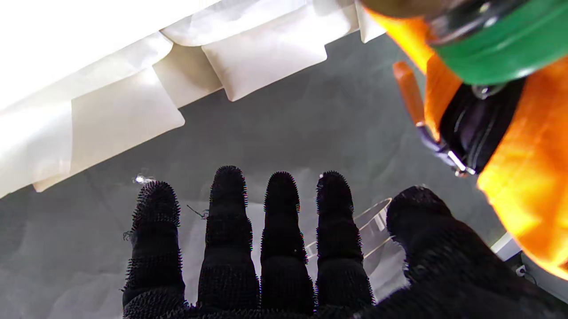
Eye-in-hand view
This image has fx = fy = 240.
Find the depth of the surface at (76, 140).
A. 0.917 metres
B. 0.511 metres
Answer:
B
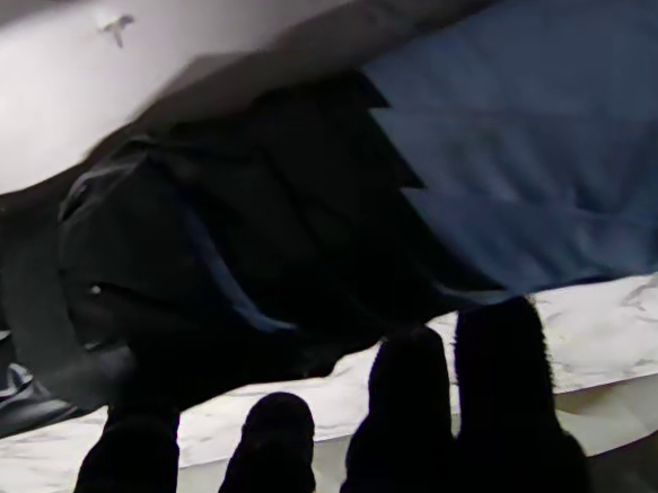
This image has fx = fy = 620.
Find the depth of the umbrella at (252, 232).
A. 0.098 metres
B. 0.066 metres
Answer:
A
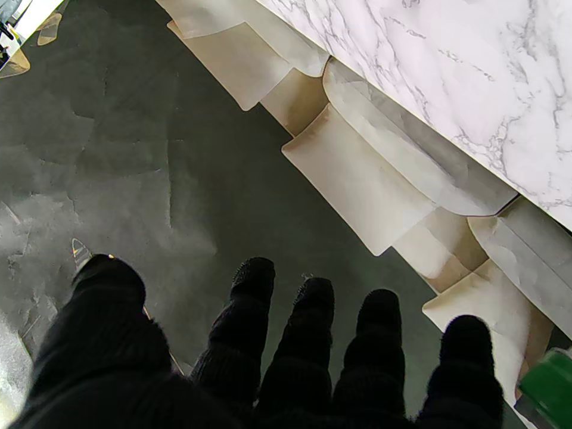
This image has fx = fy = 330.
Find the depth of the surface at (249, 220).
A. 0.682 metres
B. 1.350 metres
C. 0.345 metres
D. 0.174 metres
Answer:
A
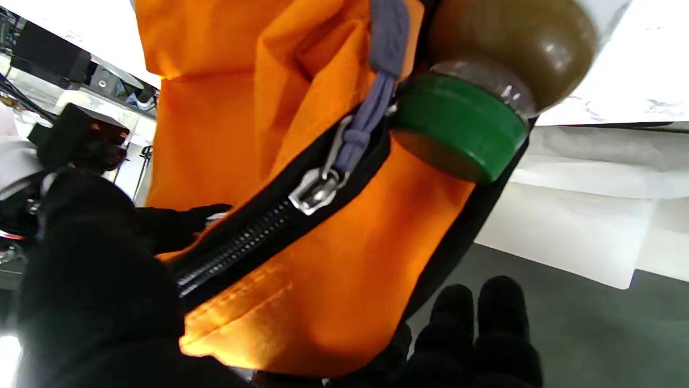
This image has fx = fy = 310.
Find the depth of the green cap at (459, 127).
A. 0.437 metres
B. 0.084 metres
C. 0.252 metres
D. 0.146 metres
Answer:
B
